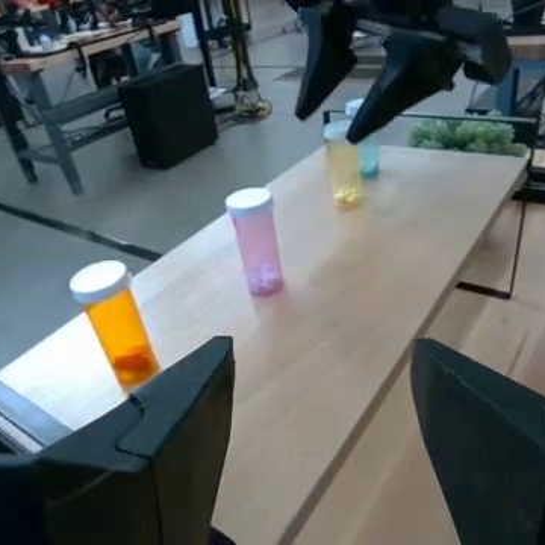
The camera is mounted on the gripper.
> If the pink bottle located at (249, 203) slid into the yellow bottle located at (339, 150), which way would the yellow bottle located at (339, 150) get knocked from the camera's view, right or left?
Right
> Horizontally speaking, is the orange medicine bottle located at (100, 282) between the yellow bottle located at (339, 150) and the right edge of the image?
No
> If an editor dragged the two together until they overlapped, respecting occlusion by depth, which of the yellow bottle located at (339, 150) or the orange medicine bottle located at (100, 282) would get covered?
The yellow bottle
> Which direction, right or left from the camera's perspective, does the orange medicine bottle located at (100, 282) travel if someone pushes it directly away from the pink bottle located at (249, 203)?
Left
